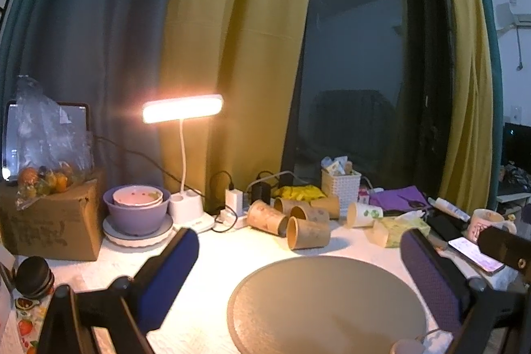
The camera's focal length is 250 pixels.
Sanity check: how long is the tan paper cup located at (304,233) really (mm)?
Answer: Estimated 95 mm.
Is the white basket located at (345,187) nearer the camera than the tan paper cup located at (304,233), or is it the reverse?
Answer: That would be the tan paper cup.
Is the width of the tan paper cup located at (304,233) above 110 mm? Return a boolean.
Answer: False
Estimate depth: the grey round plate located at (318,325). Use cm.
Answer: Its depth is about 29.9 cm.
